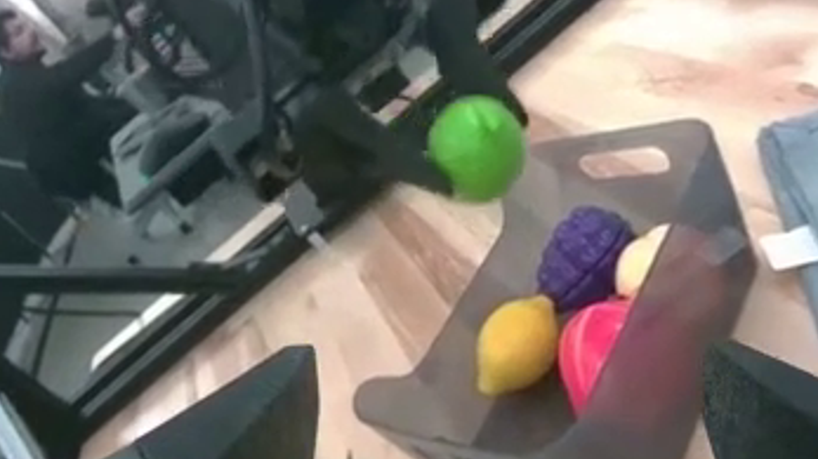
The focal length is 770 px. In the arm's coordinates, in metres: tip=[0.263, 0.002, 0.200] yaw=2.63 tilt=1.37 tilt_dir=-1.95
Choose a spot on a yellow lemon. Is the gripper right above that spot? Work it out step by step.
Yellow lemon: at (517, 337)
Spot straight below the gripper: below the picture
Gap right in the picture ~ -0.080 m
Gap up in the picture ~ 0.229 m
Picture right, in the arm's axes = (cos(yaw), sin(yaw)) = (cos(2.63), sin(2.63)) = (-0.872, 0.490)
Picture up, in the arm's axes = (-sin(yaw), cos(yaw)) = (-0.490, -0.872)
Move = gap right * picture right + gap up * picture up = -0.080 * (-0.872, 0.490) + 0.229 * (-0.490, -0.872) = (-0.042, -0.239) m
Target = tip + move = (0.263, 0.002) + (-0.042, -0.239) = (0.221, -0.237) m
Length of the move = sqrt((-0.042)**2 + (-0.239)**2) = 0.243 m
Lined up (within 0.02 m)? 0.243 >= 0.02, so no
